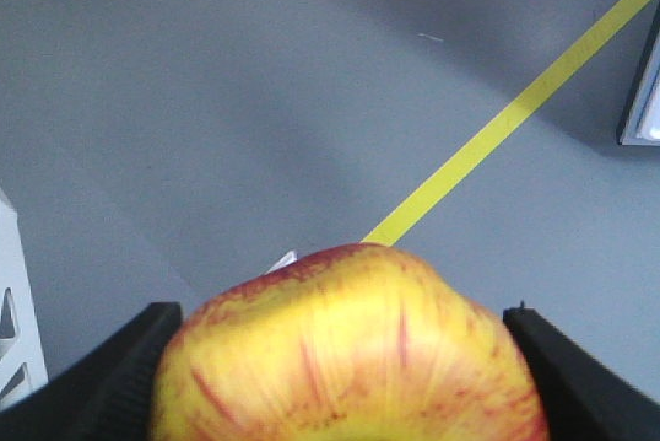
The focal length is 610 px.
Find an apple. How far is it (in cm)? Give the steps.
Location: (340, 382)
Endpoints: (156, 377), (530, 377)
Apparent span = 530 − 156 = 374 px
Actual span ≈ 6.2 cm
Depth = focal length × actual span ÷ apparent span = 610 × 6.2 ÷ 374 = 10.1 cm
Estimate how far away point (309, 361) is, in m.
0.094
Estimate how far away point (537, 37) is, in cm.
143.0
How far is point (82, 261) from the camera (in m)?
1.294
